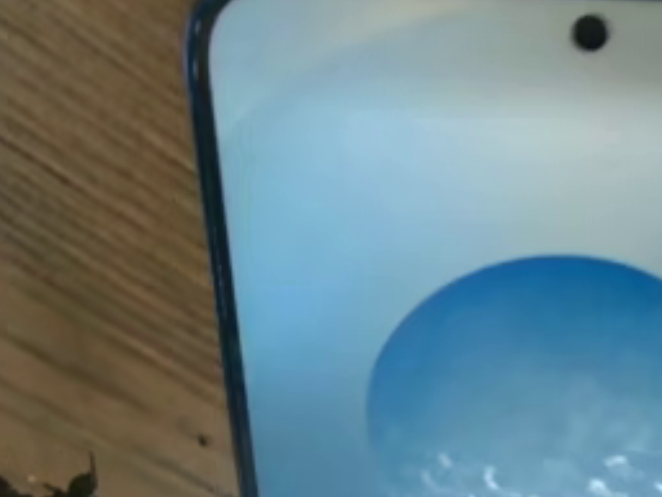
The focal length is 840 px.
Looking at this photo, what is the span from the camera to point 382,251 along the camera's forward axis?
0.317ft

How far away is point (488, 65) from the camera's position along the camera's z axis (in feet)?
0.281

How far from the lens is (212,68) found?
92mm

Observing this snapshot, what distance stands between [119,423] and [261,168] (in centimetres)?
4.8

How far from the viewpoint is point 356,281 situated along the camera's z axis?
0.099 meters

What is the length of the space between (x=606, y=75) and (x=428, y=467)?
0.179 feet

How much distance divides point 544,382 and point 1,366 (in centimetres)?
7.3

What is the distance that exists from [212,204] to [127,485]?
5.0 cm

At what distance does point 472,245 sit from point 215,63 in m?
0.034

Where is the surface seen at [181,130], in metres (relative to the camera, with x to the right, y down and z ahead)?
(-0.017, -0.014, 0.103)

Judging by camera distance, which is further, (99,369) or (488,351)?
(99,369)

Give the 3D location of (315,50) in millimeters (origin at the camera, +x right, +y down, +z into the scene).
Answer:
(-1, -20, 89)

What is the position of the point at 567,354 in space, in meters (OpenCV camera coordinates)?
(0.028, 0.013, 0.097)

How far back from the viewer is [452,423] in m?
0.104

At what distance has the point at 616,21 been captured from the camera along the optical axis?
8.1 centimetres

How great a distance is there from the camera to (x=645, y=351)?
0.095 m

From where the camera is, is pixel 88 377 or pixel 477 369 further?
pixel 88 377

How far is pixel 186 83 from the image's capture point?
9.9 centimetres

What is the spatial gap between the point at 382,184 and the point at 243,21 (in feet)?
0.072

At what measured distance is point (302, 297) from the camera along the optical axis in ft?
0.331
